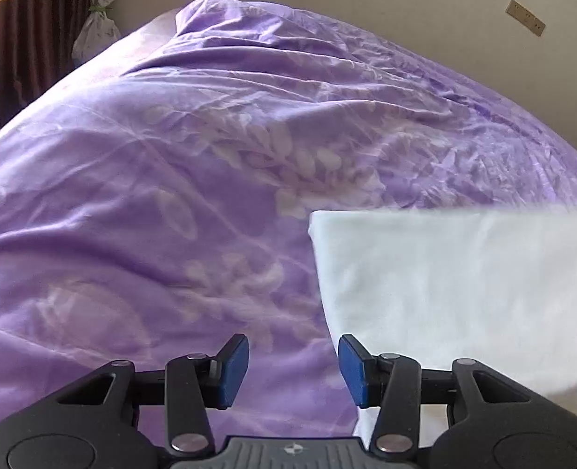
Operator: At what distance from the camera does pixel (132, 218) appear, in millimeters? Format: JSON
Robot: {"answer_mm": 236}
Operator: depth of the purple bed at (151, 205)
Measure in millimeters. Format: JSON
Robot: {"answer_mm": 251}
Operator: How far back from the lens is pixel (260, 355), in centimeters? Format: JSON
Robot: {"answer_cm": 22.5}
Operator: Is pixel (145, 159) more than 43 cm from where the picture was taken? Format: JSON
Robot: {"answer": false}
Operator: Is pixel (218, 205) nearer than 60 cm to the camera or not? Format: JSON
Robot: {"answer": true}
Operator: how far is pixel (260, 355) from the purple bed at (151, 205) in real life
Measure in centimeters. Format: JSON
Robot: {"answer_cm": 13.8}
